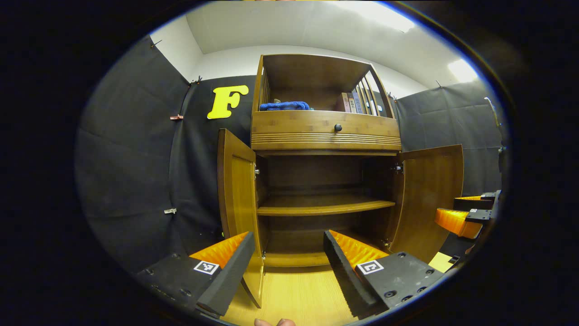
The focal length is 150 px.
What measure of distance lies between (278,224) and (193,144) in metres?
0.812

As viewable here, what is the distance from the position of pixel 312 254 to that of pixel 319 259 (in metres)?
0.056

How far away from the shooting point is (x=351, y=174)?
773mm

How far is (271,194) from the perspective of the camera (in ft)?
2.547

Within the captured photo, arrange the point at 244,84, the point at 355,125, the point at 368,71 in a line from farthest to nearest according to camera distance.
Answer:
1. the point at 244,84
2. the point at 368,71
3. the point at 355,125

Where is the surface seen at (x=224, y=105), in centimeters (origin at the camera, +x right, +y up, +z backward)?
(-46.9, 50.3, -89.8)

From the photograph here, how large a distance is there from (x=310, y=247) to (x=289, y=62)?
1.081m

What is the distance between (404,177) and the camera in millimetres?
394

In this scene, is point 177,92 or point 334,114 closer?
point 334,114

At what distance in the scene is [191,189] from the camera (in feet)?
2.662

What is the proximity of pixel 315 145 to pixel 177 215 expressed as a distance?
0.999m

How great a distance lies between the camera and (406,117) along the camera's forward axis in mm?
946

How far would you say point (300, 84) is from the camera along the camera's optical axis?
0.817 meters

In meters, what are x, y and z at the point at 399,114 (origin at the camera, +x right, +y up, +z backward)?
(1.073, 0.566, -1.008)

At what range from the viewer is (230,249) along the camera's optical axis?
3.93 inches

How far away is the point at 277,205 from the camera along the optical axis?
0.539 meters

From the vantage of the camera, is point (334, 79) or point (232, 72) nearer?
point (334, 79)

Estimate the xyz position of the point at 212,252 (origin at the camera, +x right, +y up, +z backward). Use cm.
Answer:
(-6.2, -8.1, -8.6)

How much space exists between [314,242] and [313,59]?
3.565 ft

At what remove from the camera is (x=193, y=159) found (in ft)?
2.707

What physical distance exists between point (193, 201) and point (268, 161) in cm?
62.3

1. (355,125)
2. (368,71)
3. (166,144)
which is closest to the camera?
(355,125)

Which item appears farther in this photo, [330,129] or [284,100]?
[284,100]
